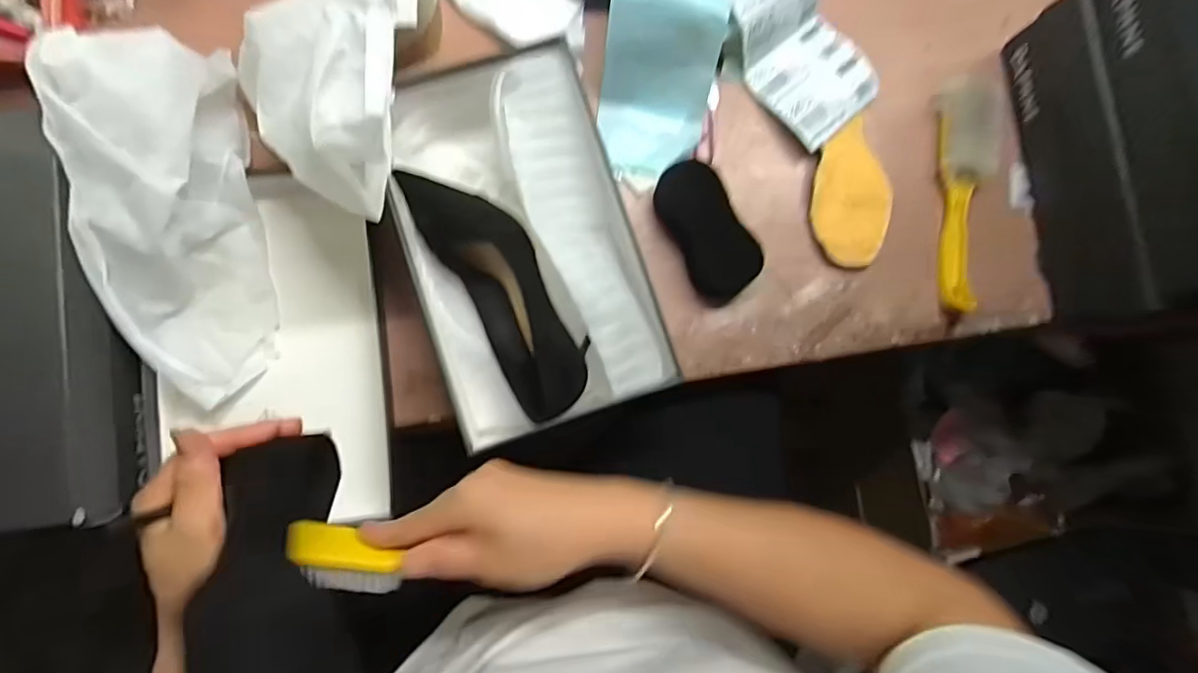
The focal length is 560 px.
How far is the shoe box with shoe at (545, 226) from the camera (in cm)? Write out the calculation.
Edges: (453, 67), (572, 420)
Actual size parallel to the image plane: about 31.4 cm
Size in pixels = sqrt((572 - 453)^2 + (420 - 67)^2) = 373 px
Depth = focal length * actual size / size in pixels = 560 * 31.4 / 373 = 47.1 cm
